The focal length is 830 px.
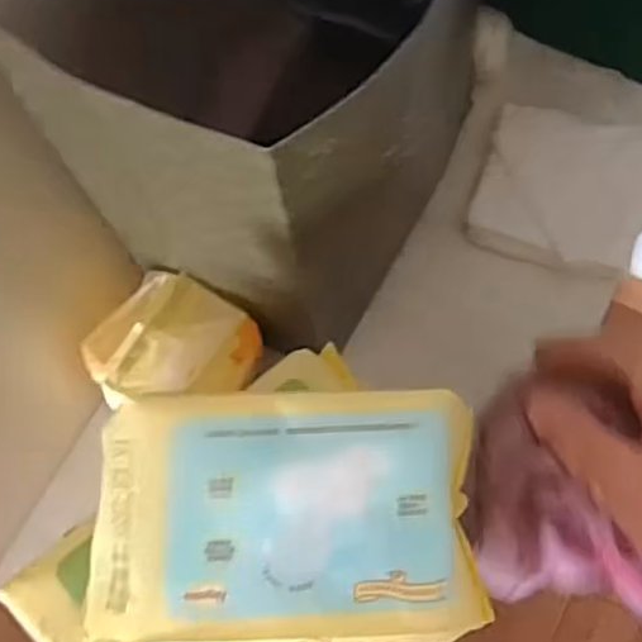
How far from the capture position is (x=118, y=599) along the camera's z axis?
27.6cm

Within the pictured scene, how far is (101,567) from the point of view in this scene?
0.282 metres

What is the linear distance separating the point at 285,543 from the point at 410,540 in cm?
3.9

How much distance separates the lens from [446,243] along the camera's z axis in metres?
0.529

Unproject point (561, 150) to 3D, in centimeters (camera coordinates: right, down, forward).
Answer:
(15.5, -11.1, 51.8)

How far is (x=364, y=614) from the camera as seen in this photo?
25.9cm

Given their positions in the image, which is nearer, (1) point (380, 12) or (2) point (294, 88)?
(1) point (380, 12)

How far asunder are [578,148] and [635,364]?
0.213m

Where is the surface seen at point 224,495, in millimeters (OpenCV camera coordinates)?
(-29, 55, 271)

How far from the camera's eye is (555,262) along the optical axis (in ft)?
1.613

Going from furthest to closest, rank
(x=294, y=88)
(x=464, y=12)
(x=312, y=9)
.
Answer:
(x=464, y=12) > (x=294, y=88) > (x=312, y=9)

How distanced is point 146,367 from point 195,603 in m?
0.172

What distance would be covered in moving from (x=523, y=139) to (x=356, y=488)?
33.2 centimetres

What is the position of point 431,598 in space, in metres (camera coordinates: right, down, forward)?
(0.034, 0.086, 0.253)

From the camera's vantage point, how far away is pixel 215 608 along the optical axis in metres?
0.266

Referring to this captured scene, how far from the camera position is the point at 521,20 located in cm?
53.2

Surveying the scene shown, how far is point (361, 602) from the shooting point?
258mm

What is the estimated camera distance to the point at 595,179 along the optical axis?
0.506m

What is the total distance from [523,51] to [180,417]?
0.376 m

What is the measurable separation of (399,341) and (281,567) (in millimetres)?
294

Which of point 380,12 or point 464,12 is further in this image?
point 464,12

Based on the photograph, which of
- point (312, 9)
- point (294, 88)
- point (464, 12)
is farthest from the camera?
point (464, 12)
